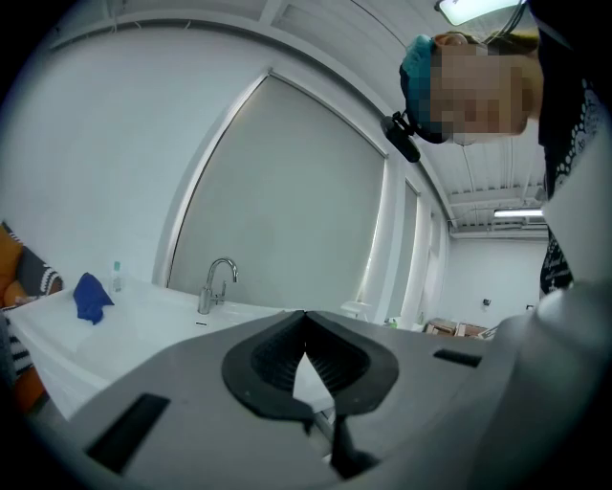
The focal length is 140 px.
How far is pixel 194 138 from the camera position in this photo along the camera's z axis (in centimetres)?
50.8

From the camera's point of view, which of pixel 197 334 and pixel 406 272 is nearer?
pixel 197 334

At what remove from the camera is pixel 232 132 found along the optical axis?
747 mm

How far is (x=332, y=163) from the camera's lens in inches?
44.56

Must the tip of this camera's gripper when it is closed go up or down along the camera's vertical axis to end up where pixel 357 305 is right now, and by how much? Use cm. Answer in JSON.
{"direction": "down", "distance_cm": 14.2}

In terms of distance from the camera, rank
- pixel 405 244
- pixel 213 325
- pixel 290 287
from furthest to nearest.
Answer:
1. pixel 405 244
2. pixel 290 287
3. pixel 213 325

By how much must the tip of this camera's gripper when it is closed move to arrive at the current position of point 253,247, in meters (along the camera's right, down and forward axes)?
(-0.308, -0.022, 0.728)

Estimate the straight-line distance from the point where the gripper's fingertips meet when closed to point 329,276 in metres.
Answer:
1.064

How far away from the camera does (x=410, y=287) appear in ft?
5.962

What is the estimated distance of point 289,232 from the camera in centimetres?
95.1

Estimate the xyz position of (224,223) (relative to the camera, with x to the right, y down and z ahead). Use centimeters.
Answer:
(-45.2, -10.7, 75.4)

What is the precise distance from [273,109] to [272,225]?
0.922 m

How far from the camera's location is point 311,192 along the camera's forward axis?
1032 mm

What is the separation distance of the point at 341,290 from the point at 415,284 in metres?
1.456

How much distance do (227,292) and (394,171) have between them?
2.017 m

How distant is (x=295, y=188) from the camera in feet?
3.167

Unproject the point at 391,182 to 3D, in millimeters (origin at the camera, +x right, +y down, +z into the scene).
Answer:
(1013, -694, 1447)

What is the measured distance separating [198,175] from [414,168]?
2490 millimetres

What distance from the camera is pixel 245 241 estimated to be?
0.814 m

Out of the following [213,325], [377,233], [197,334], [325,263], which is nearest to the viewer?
[197,334]

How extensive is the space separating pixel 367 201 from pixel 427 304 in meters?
2.455

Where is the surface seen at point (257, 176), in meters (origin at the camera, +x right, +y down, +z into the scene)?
(-0.291, -0.414, 0.839)

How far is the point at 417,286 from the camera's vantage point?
5.756 ft

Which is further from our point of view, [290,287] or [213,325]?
[290,287]

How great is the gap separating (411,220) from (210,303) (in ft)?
8.340

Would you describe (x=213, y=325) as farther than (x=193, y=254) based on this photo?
No

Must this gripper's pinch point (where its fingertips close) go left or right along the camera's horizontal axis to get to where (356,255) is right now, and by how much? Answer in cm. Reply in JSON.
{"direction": "right", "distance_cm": 47.7}
